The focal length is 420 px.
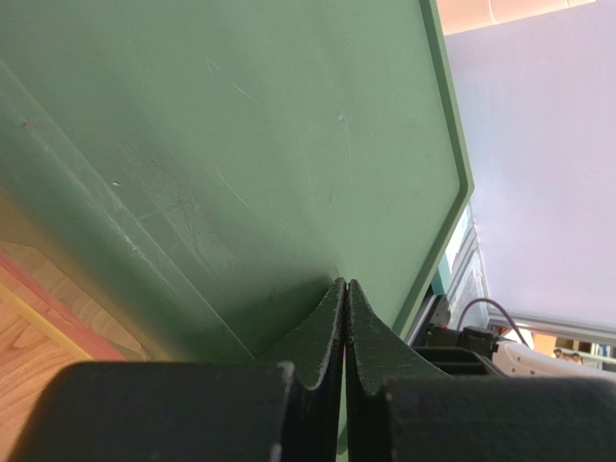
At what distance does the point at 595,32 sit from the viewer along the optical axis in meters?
0.535

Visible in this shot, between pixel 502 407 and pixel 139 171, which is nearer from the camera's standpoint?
pixel 502 407

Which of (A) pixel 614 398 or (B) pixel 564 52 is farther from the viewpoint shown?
(B) pixel 564 52

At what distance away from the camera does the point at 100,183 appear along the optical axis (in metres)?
0.080

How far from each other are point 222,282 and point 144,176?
0.102 feet

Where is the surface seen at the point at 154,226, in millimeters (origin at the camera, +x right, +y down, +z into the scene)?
(-32, -1, 89)

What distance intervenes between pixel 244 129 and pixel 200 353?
56 mm

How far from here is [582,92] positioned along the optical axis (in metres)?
0.587

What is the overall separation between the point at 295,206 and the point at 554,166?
70.6 cm

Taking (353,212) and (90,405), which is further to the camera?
(353,212)

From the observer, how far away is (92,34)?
0.079 metres

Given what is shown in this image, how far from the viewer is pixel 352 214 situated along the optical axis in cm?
14.9

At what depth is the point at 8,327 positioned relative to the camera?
26.3 cm

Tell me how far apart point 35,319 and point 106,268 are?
0.238 metres

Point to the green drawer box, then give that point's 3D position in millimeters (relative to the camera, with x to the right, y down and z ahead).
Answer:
[217, 145], at (-21, -20, 102)

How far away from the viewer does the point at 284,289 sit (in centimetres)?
12.2

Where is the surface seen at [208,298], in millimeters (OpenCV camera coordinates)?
(-23, 16, 100)

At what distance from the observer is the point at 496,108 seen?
674 millimetres
